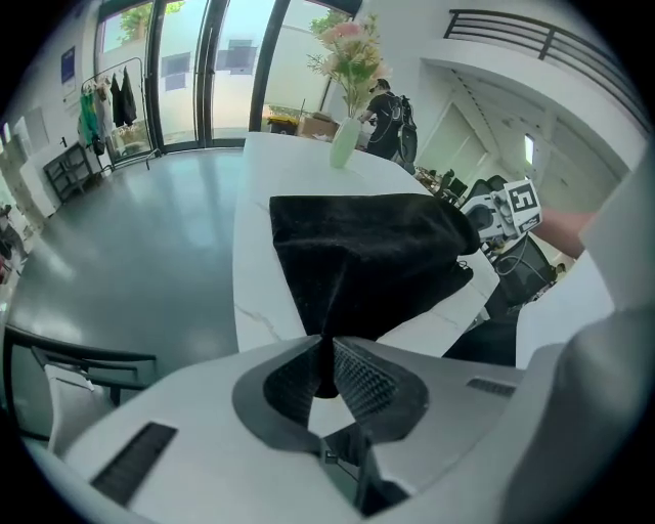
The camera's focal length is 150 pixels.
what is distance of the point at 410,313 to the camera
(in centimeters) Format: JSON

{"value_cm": 16.1}

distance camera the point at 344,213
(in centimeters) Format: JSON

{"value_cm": 20.8}

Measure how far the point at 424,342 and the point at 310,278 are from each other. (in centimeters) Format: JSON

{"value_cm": 15.2}

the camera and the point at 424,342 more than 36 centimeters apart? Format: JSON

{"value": false}

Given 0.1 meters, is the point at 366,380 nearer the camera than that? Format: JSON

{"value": true}

